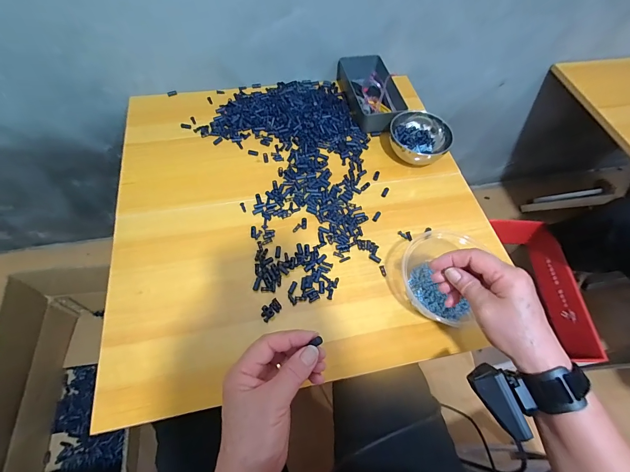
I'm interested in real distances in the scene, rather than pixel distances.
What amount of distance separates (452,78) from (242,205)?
59.9 centimetres

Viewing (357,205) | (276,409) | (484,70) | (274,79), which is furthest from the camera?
(484,70)

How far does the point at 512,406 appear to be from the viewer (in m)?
0.315

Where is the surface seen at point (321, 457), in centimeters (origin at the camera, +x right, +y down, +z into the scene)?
(1.2, 43.5, 63.3)

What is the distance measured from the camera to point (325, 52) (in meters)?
0.667

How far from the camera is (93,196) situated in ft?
2.709

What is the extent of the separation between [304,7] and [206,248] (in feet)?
1.623

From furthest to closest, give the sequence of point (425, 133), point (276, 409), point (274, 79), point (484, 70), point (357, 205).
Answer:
point (484, 70) > point (274, 79) > point (425, 133) > point (357, 205) > point (276, 409)

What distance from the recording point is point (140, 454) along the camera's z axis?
0.566 metres

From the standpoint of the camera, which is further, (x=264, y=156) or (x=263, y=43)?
(x=263, y=43)

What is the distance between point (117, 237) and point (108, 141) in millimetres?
346

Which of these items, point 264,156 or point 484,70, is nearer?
point 264,156

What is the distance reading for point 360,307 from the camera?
1.492 ft

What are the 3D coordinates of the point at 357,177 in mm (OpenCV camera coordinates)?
(75, -104, 571)

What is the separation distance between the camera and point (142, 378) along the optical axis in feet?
1.265

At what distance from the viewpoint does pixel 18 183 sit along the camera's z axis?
2.545ft

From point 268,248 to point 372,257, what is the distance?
15.8cm

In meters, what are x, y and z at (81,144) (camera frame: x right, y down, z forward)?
(-0.505, -0.199, 0.697)

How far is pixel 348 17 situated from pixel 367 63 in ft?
0.315

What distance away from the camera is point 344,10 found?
61.5 cm

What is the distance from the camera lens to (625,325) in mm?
1032

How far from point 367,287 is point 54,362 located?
80.5 centimetres
